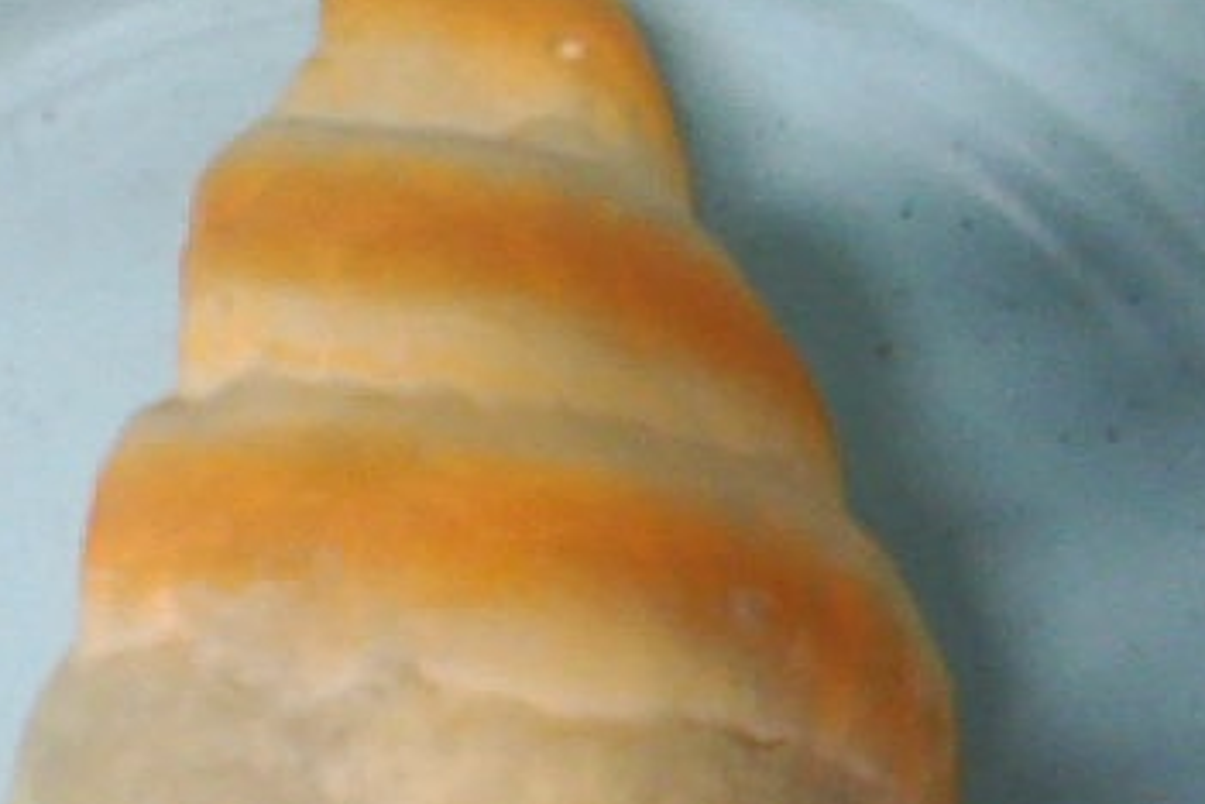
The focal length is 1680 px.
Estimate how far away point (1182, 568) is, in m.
0.157
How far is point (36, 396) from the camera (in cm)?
16.5
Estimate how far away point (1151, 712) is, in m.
0.157
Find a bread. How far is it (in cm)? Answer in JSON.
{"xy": [499, 671], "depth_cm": 11.0}
